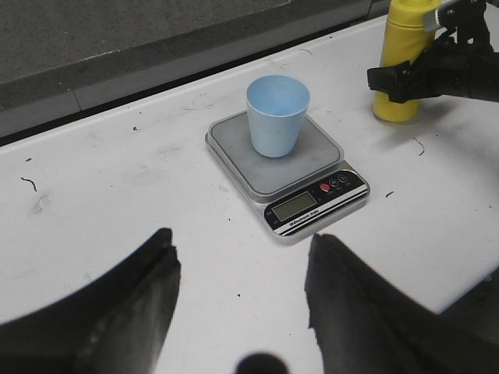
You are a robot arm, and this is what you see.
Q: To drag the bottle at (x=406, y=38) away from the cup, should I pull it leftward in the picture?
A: no
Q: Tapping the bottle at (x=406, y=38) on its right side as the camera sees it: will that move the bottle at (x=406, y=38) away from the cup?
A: no
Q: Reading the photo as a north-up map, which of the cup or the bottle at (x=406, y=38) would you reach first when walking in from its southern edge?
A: the cup
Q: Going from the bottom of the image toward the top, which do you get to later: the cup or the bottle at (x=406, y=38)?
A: the bottle
